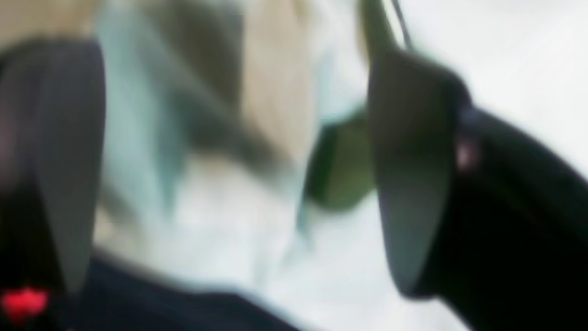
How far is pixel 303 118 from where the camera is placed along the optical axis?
18.8 centimetres

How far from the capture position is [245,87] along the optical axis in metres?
0.18

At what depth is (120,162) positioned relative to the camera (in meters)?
0.20

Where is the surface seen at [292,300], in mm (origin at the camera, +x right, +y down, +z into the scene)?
(-1, 47, 214)

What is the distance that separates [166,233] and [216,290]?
0.099 feet

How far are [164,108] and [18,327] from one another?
9.9 cm

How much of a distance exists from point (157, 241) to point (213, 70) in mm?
66

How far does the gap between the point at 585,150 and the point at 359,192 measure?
0.07 metres

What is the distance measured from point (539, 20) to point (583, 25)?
0.01 metres

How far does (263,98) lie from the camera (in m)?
0.19

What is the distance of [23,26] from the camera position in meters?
0.18

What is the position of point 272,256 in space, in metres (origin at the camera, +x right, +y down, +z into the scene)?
(-0.008, 0.031, 0.207)

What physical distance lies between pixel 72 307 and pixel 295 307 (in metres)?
0.09

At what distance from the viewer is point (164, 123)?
7.51 inches

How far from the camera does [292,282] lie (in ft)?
0.69

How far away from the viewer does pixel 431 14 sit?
0.17 meters

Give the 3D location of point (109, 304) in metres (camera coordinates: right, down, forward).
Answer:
(-0.071, 0.053, 0.225)

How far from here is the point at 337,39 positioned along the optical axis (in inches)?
7.04
